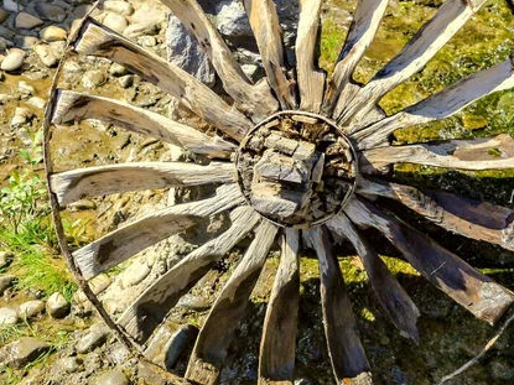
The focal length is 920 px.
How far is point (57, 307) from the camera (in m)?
3.973
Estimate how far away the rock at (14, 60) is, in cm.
538.3
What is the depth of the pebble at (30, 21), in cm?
568.8
